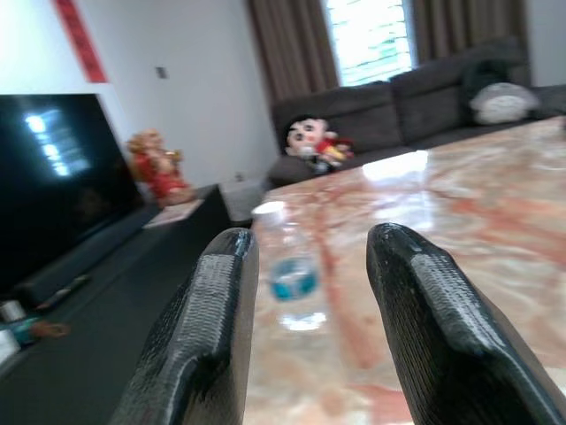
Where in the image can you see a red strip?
[81,39]

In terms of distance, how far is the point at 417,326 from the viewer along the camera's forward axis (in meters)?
0.066

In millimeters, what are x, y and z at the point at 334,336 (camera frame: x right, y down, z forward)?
(50, 125, 359)

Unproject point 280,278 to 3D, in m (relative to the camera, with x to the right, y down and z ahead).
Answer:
(-0.004, 0.067, 0.359)

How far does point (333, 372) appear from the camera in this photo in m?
0.318

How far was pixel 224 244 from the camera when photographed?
0.263 feet

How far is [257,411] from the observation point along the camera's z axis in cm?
30.2

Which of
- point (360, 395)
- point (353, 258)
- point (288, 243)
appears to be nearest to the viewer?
point (360, 395)

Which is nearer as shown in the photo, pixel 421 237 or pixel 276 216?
pixel 421 237

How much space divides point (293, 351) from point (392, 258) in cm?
30.4

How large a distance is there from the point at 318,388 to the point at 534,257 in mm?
273

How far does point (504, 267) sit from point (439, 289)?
0.386 m

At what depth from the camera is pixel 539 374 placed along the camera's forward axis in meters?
0.054

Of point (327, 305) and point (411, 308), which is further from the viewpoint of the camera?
point (327, 305)

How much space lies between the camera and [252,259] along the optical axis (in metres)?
0.089

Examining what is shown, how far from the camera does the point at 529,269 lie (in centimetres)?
37.1

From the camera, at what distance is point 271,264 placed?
362mm
